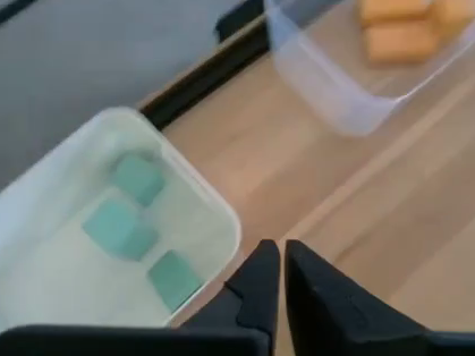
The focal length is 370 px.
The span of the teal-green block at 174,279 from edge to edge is 31 mm.
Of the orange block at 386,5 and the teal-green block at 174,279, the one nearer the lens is the teal-green block.
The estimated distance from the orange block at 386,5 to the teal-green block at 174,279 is 328 mm.
